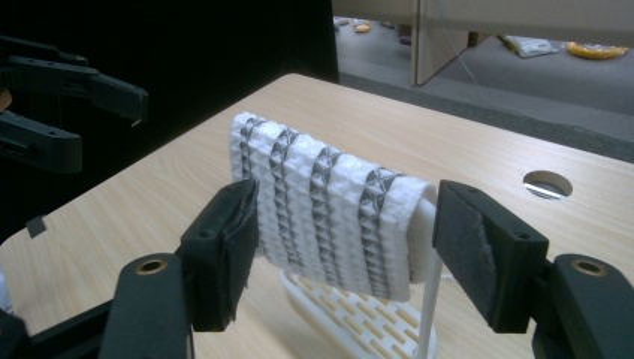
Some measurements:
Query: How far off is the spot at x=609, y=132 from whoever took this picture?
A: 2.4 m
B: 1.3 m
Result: B
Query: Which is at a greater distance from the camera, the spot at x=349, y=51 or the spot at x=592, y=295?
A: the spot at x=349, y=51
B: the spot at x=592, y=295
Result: A
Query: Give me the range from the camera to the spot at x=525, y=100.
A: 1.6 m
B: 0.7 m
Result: A
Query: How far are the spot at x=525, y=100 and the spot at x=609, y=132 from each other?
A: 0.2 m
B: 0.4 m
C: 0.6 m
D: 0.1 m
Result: B
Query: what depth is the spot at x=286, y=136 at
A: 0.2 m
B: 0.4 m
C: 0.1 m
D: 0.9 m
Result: A
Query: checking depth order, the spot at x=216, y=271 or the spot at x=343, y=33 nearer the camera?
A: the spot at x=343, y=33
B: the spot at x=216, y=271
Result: B
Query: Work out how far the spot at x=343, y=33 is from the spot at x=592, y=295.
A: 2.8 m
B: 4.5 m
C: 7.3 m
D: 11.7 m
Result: A
